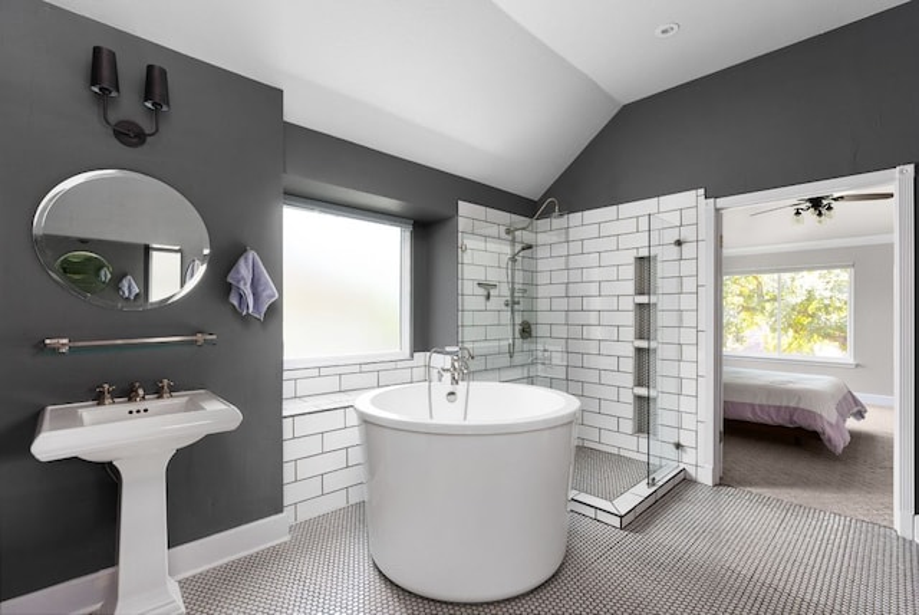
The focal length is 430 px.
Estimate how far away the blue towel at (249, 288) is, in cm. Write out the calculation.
Opposite edges: (260, 257), (230, 303)
Actual size ≈ 28.4 cm
Size in pixels = √((260 − 230)² + (303 − 257)²) = 55 px
Depth = focal length × actual size ÷ size in pixels = 430 × 28.4 ÷ 55 = 222.0 cm
